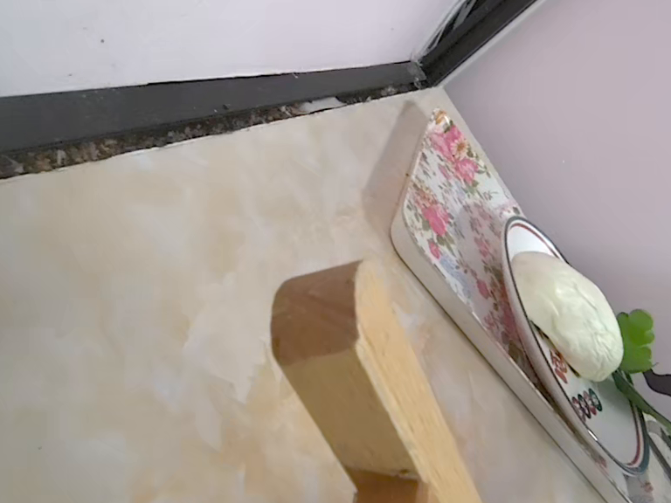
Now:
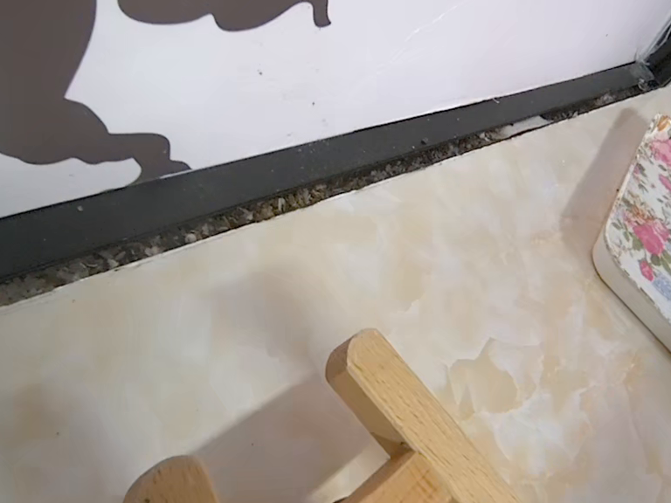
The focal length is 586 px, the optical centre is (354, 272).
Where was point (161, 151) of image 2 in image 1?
out of view
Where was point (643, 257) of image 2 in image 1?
[431, 237]
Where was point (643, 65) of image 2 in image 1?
[417, 65]
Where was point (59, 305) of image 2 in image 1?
out of view
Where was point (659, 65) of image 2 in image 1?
[430, 67]
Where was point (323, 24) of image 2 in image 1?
out of view
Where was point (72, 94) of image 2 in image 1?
out of view
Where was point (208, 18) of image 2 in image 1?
out of view
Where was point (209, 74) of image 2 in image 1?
out of view
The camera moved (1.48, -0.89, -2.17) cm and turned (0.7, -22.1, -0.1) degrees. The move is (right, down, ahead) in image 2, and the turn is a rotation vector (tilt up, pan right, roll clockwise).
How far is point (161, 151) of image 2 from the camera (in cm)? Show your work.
Same point in image 1: out of view, so can't triangulate
Depth ≈ 23.7 cm
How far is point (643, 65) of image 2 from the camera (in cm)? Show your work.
Same point in image 1: (417, 65)
Lens distortion: small, but non-square pixels can throw off triangulation
Depth ≈ 61.2 cm
